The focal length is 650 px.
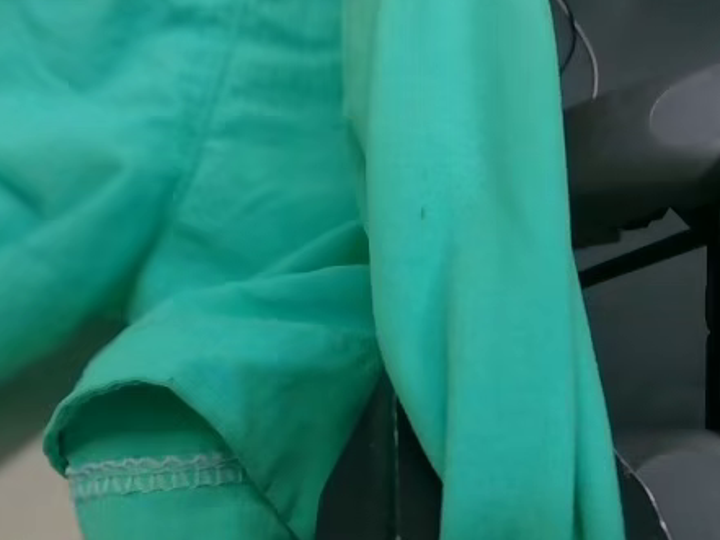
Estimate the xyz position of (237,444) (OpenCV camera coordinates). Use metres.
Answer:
(-0.015, 0.022, 0.079)

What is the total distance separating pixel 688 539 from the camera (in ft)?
0.358

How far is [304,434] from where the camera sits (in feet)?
0.277

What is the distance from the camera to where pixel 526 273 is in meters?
0.067

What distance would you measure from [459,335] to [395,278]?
0.011 metres

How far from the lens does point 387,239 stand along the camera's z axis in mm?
74

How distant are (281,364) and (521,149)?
0.042 metres

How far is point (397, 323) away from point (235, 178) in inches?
2.69

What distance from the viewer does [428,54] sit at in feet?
0.273

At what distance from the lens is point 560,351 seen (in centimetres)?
6.4

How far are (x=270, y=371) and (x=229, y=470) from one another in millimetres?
14

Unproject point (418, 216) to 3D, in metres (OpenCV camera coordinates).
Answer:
(0.007, -0.006, 0.074)

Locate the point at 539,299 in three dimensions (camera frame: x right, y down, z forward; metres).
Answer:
(0.019, 0.003, 0.066)

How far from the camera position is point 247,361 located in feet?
0.279

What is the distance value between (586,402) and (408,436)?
1.9 centimetres

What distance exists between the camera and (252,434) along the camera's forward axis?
0.081 meters

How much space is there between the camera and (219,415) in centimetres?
7.9
